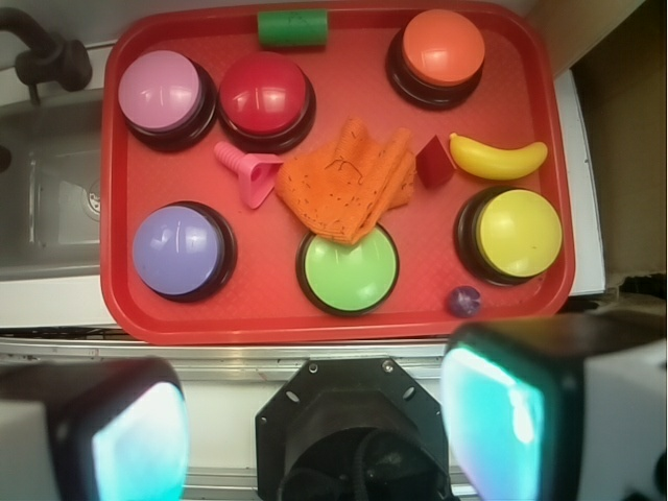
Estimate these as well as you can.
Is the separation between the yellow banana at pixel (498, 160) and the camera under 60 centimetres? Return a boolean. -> True
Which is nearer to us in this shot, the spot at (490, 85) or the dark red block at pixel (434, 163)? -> dark red block at pixel (434, 163)
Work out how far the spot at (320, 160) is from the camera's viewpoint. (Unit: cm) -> 29.4
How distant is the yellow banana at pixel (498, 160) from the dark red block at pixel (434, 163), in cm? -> 6.3
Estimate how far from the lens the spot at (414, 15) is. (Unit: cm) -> 30.7
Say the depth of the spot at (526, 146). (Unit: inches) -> 12.2
